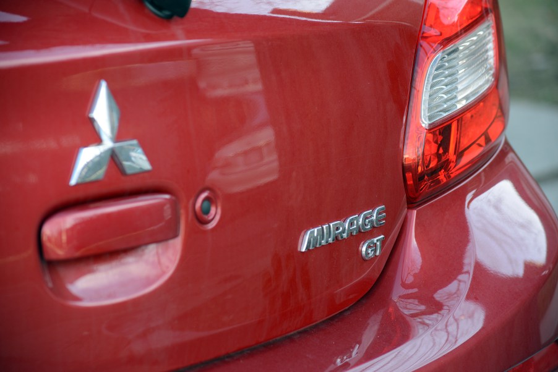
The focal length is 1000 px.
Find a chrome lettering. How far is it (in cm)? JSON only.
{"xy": [346, 230], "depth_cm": 98.1}
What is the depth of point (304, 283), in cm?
96.0
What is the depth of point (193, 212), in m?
0.868
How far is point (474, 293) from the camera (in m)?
1.018
